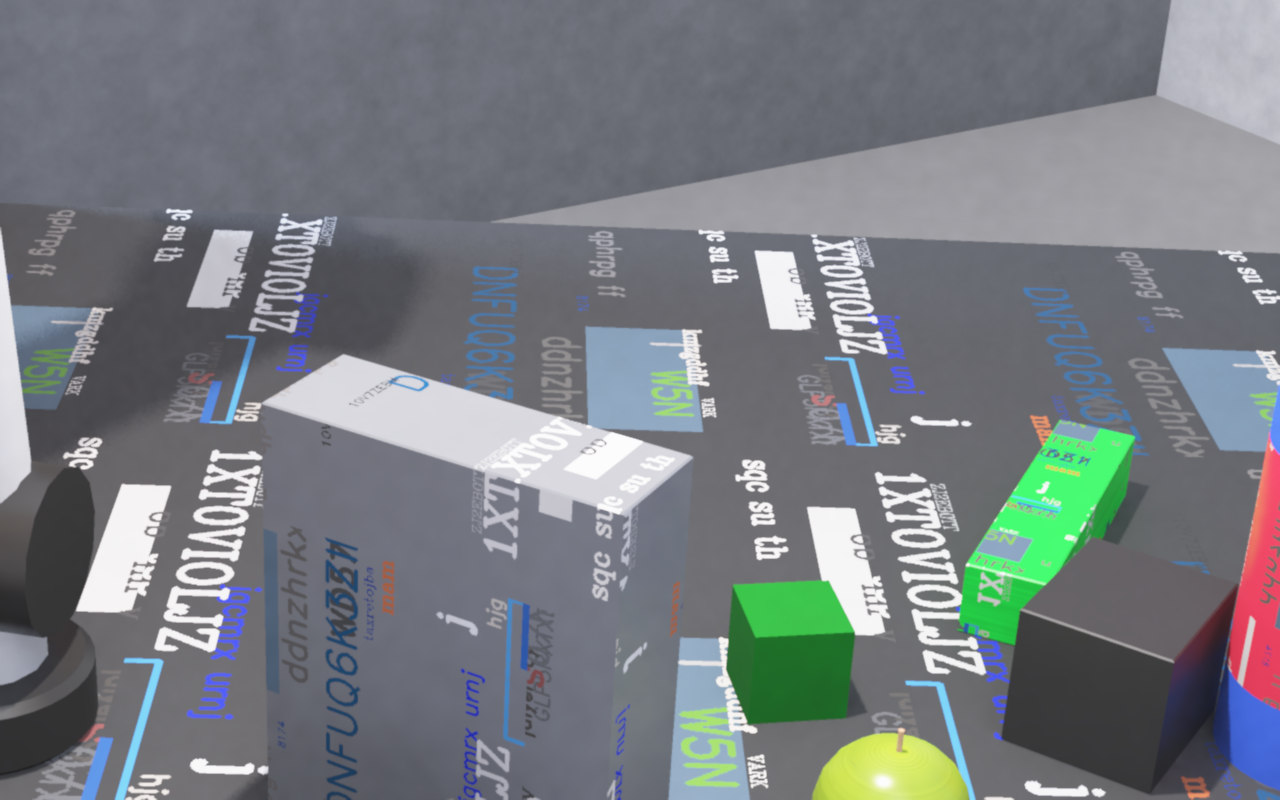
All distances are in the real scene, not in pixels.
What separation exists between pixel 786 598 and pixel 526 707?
0.221 m

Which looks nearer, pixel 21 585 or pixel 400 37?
pixel 21 585

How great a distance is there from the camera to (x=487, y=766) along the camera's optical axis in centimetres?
91.2

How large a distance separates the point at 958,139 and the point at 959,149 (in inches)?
2.17

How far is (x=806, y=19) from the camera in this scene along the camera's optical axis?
3.912 metres

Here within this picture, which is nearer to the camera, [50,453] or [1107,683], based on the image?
[1107,683]

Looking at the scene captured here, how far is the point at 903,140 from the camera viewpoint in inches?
163.56

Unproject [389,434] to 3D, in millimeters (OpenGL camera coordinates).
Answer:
(-96, -13, -880)

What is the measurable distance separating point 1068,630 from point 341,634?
0.327 m

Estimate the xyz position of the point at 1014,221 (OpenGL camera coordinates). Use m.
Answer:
(0.623, 0.297, -3.830)

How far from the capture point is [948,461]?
52.05 inches

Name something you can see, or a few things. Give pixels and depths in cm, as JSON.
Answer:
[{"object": "box", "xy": [1044, 525], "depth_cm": 117.6}]

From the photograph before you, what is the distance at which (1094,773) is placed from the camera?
1046mm

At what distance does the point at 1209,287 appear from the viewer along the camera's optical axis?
1583 mm

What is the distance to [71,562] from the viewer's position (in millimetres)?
1005

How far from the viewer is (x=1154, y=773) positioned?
40.54 inches

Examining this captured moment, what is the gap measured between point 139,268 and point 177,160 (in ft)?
6.152

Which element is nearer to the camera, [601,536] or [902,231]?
[601,536]
